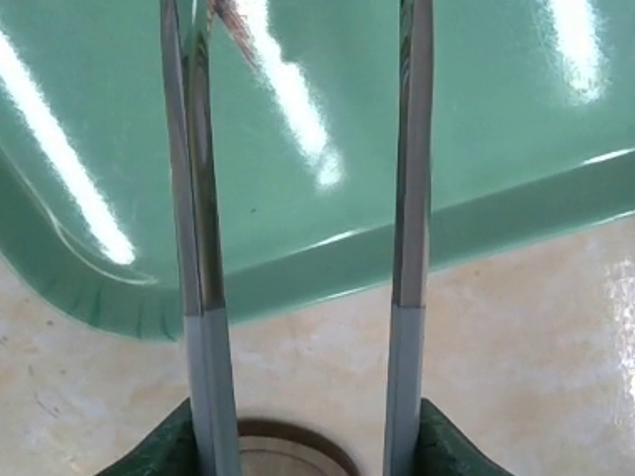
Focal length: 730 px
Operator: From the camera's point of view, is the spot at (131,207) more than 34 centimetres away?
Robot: no
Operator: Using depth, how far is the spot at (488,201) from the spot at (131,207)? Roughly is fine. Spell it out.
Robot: twelve centimetres
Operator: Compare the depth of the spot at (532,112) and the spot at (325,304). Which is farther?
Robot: the spot at (325,304)
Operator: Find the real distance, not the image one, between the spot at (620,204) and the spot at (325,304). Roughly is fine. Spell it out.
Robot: eleven centimetres
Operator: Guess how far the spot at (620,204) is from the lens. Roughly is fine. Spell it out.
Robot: twenty-one centimetres
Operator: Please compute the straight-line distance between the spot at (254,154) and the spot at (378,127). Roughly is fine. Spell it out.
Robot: four centimetres
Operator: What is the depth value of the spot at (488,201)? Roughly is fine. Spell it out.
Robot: twenty-three centimetres
